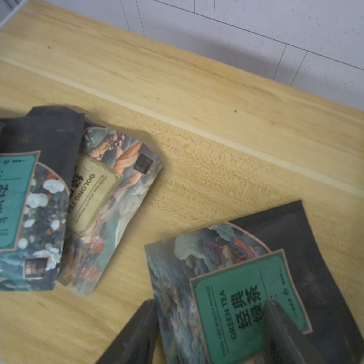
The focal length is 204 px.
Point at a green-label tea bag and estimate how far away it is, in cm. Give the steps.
Pixel: (242, 283)
Edge pixels: (160, 329), (333, 279)
Size in the image = sqrt((333 - 160)**2 + (329 - 279)**2) = 180 px
True size ~ 8.8 cm
Distance = focal length * true size / size in the image = 204 * 8.8 / 180 = 10.0 cm
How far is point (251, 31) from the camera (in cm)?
35.3
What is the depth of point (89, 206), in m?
0.106
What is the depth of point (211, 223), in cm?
11.2
